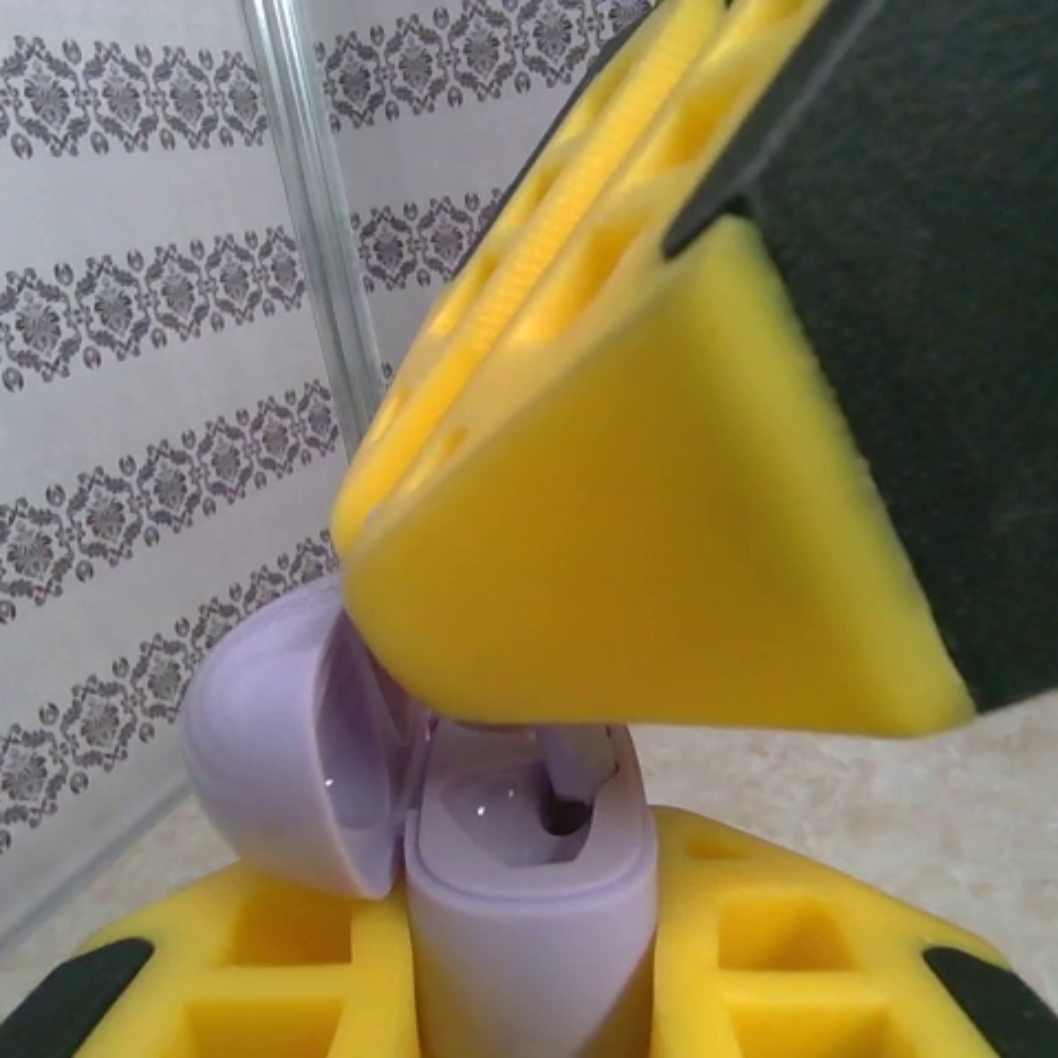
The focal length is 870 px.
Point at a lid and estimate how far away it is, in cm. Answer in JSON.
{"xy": [307, 739], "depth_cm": 6.1}
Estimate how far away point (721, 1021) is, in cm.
5.4
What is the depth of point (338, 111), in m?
0.724
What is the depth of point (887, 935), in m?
0.062
